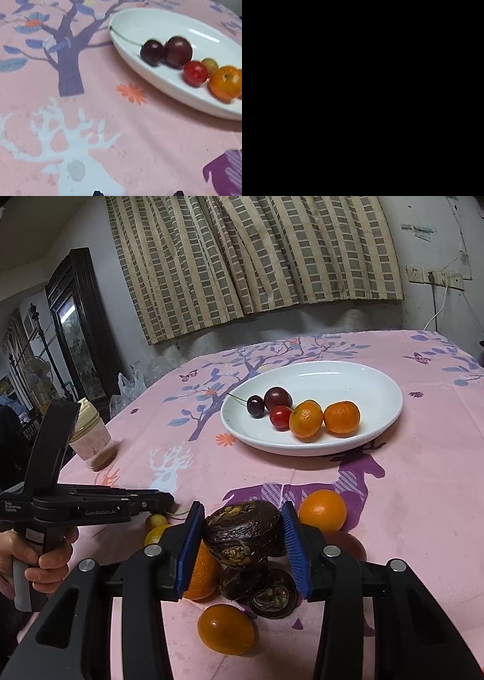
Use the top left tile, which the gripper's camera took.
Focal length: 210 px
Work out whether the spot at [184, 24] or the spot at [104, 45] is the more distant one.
The spot at [184, 24].
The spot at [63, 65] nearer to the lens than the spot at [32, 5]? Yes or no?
Yes.
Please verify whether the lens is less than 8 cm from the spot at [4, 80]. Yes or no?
No.
